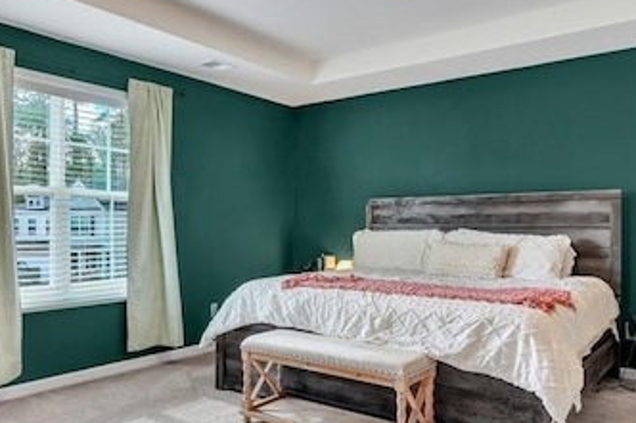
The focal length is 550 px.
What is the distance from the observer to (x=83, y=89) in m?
3.82

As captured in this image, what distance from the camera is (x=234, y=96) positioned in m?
5.22

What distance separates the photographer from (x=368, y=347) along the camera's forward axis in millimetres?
2849

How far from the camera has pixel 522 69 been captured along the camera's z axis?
487 centimetres

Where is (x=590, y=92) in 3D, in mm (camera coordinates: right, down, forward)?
(2022, -898, 4613)

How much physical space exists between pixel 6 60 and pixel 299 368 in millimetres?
2601

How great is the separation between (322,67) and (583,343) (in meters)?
3.07

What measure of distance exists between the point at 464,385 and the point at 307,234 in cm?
332

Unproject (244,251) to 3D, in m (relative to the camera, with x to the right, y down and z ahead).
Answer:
(-0.74, 0.39, 5.31)

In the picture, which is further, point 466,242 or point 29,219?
point 466,242

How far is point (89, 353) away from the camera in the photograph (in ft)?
12.4

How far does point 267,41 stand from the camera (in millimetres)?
4427

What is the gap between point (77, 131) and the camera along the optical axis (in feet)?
12.5

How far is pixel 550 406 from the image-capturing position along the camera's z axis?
8.19 feet

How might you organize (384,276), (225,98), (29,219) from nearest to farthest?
1. (29,219)
2. (384,276)
3. (225,98)

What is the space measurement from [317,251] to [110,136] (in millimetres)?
2618

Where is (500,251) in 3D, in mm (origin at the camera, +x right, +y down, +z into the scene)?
(1291, 298, 4285)

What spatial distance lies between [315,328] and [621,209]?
262 centimetres

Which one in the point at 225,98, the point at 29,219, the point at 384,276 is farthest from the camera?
the point at 225,98

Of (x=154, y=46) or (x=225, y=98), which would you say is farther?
(x=225, y=98)

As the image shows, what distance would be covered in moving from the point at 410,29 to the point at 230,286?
267 centimetres

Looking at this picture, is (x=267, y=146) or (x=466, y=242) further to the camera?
(x=267, y=146)

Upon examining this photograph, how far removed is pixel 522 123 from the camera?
488 cm
